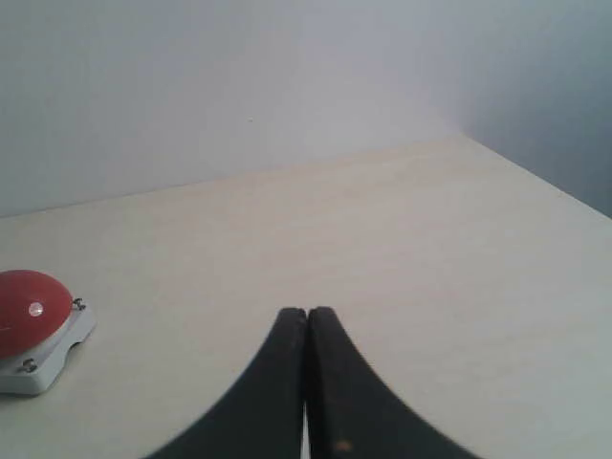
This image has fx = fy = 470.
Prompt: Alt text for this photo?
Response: A gripper's dark pointed tips over a mostly bare pale wooden tabletop, with a red dome-shaped object at the left edge.

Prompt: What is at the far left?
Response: It is a red domed object, like a push button, on a light grey base.

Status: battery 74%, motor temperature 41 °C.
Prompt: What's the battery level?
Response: 74%

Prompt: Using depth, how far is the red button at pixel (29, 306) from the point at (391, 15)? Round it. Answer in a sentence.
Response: A string stretched from the red button at pixel (29, 306) to the point at (391, 15) would measure 0.52 m.

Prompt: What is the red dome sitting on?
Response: a light grey base

